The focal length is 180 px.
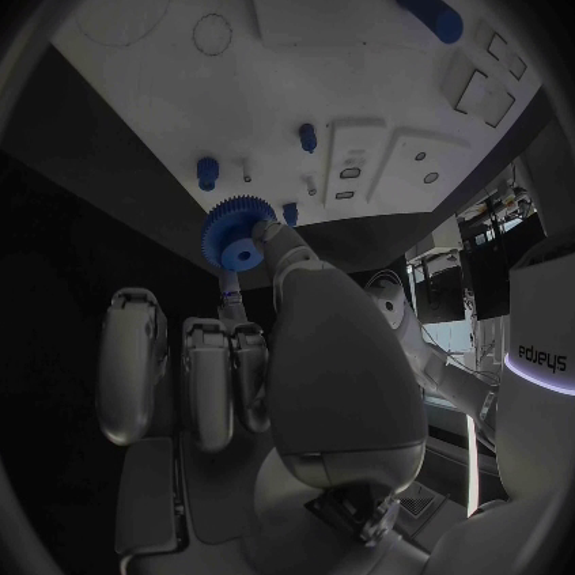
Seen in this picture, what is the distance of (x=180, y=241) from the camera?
28.2 cm

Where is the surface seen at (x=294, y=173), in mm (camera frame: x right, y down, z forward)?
(9, -103, 192)

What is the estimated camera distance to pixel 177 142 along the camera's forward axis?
0.401ft

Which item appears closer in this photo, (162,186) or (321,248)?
(162,186)

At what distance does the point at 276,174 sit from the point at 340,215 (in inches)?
5.50

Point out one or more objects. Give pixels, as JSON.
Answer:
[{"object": "gear", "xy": [235, 233]}]

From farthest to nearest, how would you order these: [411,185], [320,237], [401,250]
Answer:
[401,250], [320,237], [411,185]

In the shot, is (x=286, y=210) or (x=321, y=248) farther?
(x=321, y=248)

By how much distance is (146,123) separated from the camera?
0.312 ft

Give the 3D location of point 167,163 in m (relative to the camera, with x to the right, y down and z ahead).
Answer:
(-0.114, -0.099, 0.139)

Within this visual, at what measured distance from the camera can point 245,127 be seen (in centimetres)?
13.0

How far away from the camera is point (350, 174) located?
7.52 inches

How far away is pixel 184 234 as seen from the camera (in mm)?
268

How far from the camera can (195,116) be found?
0.108 m

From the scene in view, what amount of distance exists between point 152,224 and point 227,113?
188 mm

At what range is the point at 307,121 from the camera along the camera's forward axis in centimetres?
13.5

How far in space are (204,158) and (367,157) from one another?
0.165 meters

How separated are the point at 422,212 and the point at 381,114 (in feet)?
0.782
